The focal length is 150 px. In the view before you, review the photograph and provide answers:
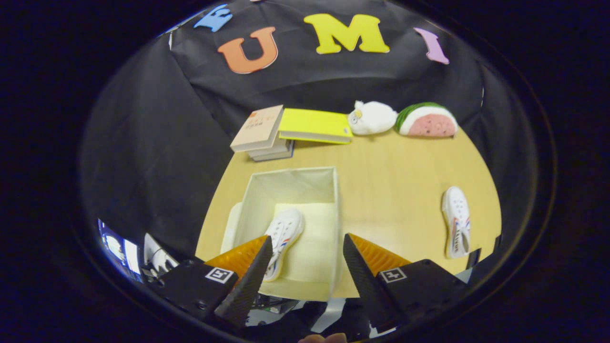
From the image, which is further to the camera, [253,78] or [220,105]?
[220,105]

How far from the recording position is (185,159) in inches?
25.87

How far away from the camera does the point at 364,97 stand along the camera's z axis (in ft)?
2.023

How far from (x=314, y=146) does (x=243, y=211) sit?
40.5 centimetres

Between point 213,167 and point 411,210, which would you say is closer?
point 411,210

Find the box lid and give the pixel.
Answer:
(230,226)

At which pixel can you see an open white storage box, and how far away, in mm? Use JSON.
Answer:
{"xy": [290, 177], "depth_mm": 328}

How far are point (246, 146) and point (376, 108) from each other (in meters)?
0.484

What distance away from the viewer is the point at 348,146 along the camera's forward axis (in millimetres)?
548

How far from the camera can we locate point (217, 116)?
2.540 feet

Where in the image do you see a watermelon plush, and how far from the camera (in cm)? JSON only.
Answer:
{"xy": [427, 121], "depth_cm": 38.9}

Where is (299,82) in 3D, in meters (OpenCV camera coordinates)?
(-0.044, -0.497, 0.588)

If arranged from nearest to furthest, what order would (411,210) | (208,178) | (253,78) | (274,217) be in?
(411,210) → (274,217) → (253,78) → (208,178)

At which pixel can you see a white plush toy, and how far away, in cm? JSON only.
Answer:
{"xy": [371, 117], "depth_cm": 47.2}

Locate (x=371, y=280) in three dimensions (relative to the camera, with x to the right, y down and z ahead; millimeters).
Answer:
(38, 74, 66)

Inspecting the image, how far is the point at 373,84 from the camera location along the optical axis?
54.2 cm

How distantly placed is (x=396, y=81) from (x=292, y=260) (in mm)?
887

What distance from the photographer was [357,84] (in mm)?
560

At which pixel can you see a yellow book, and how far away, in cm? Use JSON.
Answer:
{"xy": [315, 125], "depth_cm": 51.6}

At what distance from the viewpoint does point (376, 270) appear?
0.247 feet

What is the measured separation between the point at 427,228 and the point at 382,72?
0.714 m

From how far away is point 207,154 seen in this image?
2.606 ft
